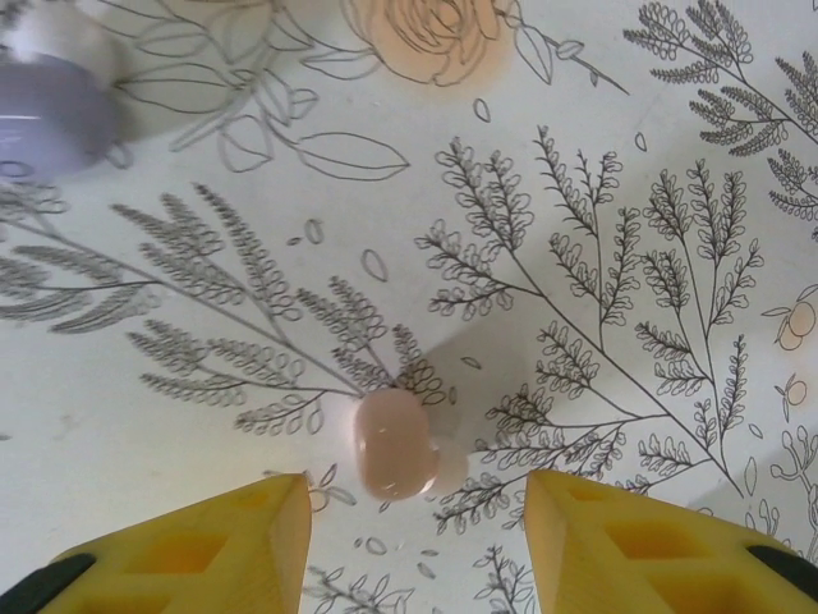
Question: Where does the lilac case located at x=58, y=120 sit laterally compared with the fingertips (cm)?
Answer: 5.1 cm to the left.

